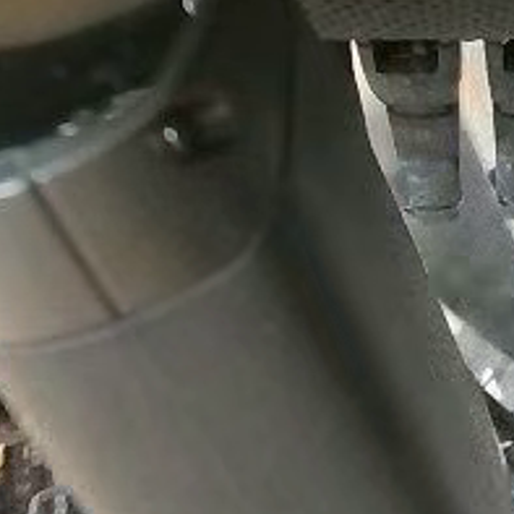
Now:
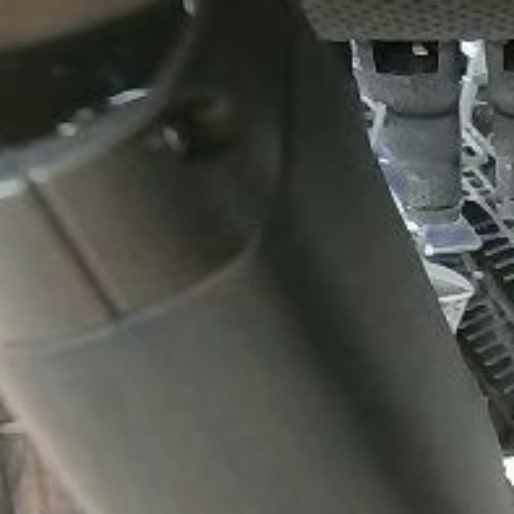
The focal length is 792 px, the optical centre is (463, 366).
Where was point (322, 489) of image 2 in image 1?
on the gripper
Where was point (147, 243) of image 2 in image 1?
on the gripper
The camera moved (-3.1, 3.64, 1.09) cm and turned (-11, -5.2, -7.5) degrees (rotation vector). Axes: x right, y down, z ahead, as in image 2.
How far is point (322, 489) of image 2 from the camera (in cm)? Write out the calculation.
Same point in image 1: it moves with the camera, so can't triangulate
Depth ≈ 6.6 cm
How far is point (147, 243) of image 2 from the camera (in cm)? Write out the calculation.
Same point in image 1: it moves with the camera, so can't triangulate
Depth ≈ 5.2 cm
